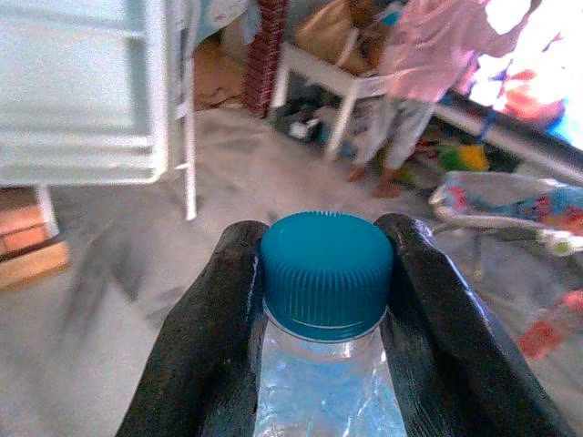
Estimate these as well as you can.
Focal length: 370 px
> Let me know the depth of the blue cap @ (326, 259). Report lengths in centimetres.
Roughly 7.5 centimetres from the viewpoint.
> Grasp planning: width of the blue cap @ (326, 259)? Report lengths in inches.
Somewhere near 1.0 inches.
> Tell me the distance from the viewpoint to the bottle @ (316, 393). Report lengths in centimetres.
Close to 10.5 centimetres.
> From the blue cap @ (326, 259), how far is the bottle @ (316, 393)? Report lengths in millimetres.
The distance is about 52 millimetres.
